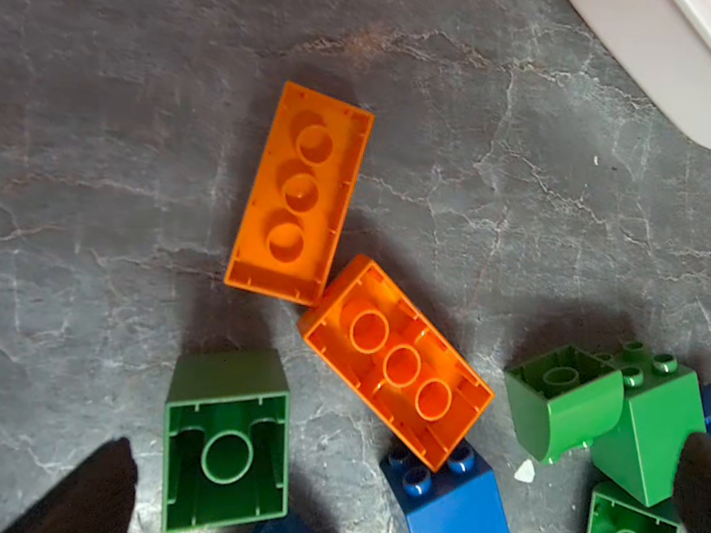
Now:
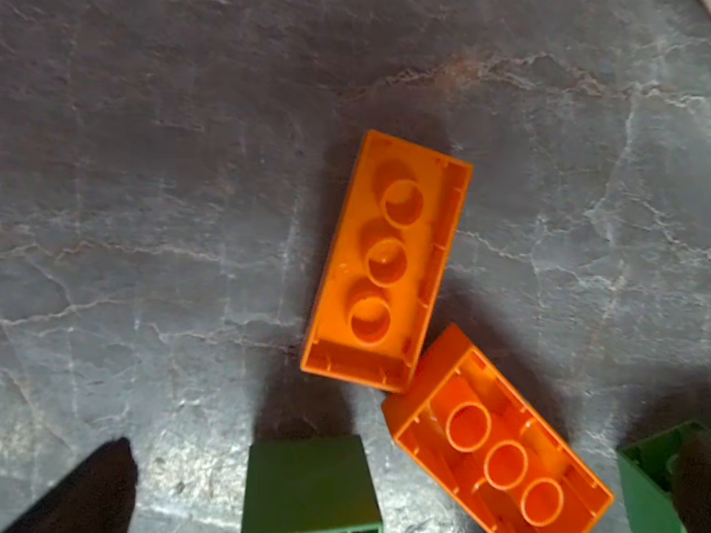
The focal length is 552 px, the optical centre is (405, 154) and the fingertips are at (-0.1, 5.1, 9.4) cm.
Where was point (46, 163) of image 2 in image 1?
out of view
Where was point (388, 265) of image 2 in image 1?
[302, 199]
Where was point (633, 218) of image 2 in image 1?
[514, 171]
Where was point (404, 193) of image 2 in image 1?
[316, 138]
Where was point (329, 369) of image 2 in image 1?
[249, 283]
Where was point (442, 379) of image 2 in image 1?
[346, 289]
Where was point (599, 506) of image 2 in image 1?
[482, 403]
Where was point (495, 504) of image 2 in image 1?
[393, 402]
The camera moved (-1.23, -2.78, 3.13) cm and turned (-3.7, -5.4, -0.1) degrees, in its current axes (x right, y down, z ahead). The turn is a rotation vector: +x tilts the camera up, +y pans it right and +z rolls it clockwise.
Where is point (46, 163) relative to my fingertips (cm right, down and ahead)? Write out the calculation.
Match in image 1: out of view, so can't triangulate
Estimated depth ≈ 14.6 cm
Right of the camera = (x − centre x) × depth ÷ focal length = (46 − 405) × 14.6 ÷ 552 = -9.5 cm
Down from the camera = (y − centre y) × depth ÷ focal length = (163 − 154) × 14.6 ÷ 552 = 0.2 cm
Offset = (right, down, depth) − fingertips = (-9.5, 0.2, 14.6) − (-0.1, 5.1, 9.4) = (-9.4, -4.9, 5.2) cm
Would the fingertips close on that exact spot? no
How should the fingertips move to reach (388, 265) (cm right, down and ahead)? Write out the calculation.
Match in image 1: (302, 199)
Lens distortion: small
Corrected for the turn = (302, 199) rotated by (3.7, 5.4, 0.1) degrees = (355, 163)
Shift in y = 163 − 265 = -102 px
Pixels from centre = 163 − 154 = 9 px
Depth = (focal length × move down − pixels from centre × move ahead) ÷ shift = (552 × (-2.78) − 9 × 3.13) ÷ (-102) = (-1534.56 − 28.17) ÷ (-102) = -1562.73 ÷ (-102) = 15.3 cm
Right of the camera ≈ -0.5 cm
Down from the camera ≈ 2.9 cm
Offset = (right, down, depth) − fingertips = (-0.5, 2.9, 15.3) − (-0.1, 5.1, 9.4) = (-0.4, -2.2, 5.9) cm
Would the fingertips close on that exact spot? no
